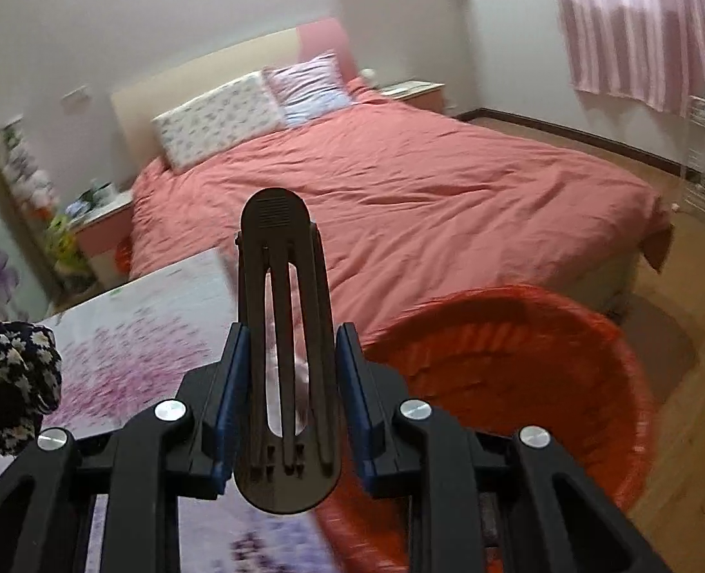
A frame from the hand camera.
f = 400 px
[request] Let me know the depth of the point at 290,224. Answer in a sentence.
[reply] The point at 290,224 sits 0.121 metres from the camera.
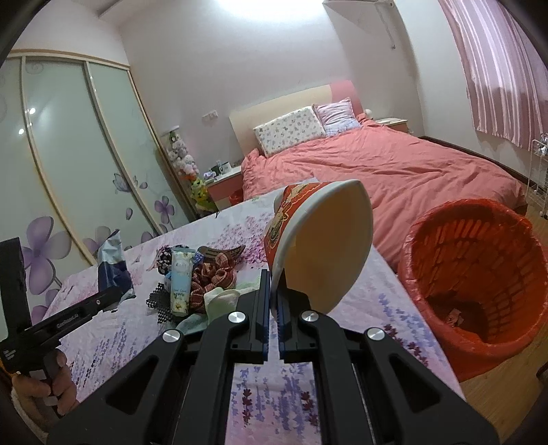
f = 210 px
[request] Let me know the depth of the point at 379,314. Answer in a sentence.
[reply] The point at 379,314 sits 0.182 metres from the camera.
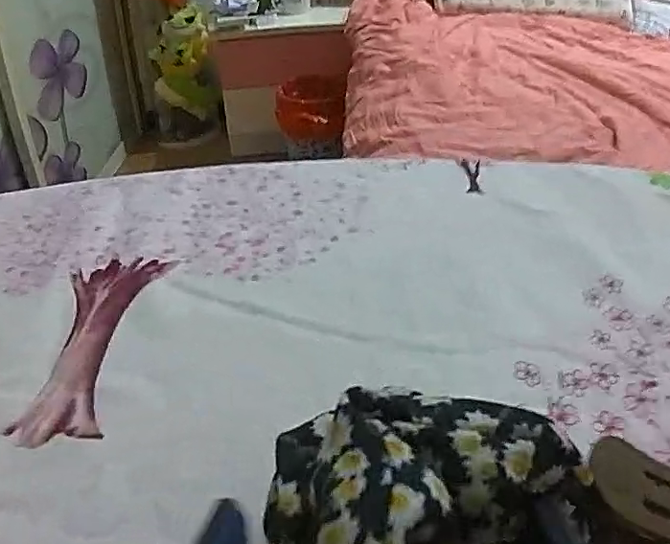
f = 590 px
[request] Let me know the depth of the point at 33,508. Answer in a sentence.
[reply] The point at 33,508 sits 0.145 metres from the camera.
